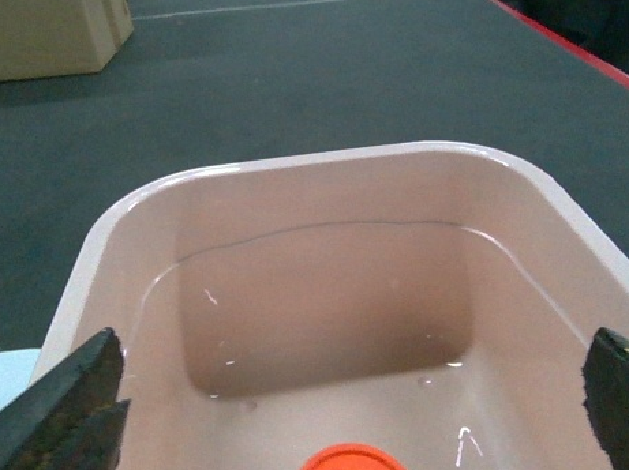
- the box at pixel x=270, y=299/the spot at x=135, y=165 closer to camera: the box at pixel x=270, y=299
- the spot at x=504, y=383/the spot at x=569, y=233 closer to camera: the spot at x=569, y=233
- the spot at x=603, y=345/the spot at x=199, y=236 closer to camera: the spot at x=603, y=345
- the spot at x=171, y=391/the spot at x=7, y=413 closer to camera: the spot at x=7, y=413
- the spot at x=7, y=413–the box at pixel x=270, y=299 distance: 10.6in
